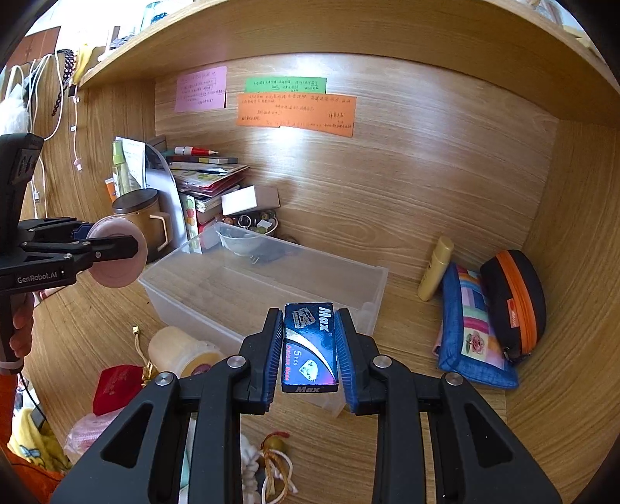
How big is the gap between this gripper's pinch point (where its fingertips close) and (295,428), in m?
0.139

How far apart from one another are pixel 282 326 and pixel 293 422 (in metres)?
0.148

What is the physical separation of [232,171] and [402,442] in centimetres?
40.7

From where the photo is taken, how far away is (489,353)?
0.197 metres

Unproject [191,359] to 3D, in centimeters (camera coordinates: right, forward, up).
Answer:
(-9.5, 17.0, -8.5)

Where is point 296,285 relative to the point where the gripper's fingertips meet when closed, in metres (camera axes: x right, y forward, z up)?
(-0.015, 0.218, -0.004)

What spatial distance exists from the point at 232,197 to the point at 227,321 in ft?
0.645

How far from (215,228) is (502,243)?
45.7 cm

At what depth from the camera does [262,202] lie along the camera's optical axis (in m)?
0.367

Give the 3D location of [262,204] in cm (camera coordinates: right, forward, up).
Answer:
(-6.9, 36.4, 8.4)

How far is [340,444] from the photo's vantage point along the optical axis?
17.4 centimetres

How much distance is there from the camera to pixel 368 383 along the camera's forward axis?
7.0 cm

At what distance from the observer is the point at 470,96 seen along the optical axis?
21.2 centimetres

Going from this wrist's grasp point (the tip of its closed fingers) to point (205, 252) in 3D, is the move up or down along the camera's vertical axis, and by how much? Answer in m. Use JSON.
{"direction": "up", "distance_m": 0.045}

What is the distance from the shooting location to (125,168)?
32.8 centimetres

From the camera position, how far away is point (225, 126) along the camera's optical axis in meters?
0.382

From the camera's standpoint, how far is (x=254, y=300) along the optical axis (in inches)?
12.86

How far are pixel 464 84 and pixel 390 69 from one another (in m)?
0.107

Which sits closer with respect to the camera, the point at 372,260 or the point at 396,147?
the point at 396,147

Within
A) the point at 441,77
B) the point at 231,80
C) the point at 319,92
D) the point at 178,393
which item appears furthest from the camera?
the point at 231,80

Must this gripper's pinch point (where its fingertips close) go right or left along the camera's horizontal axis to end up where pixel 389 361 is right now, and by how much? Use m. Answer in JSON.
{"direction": "right", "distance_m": 0.028}

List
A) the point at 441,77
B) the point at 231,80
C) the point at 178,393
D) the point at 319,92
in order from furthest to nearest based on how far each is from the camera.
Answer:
the point at 231,80, the point at 319,92, the point at 441,77, the point at 178,393

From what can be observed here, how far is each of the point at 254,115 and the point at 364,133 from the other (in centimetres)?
19.1

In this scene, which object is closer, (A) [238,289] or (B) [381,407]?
(B) [381,407]

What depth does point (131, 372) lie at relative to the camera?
17.7 cm

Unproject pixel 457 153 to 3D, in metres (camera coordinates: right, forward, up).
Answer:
(0.214, 0.265, 0.148)

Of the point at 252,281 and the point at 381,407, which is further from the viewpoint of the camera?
the point at 252,281
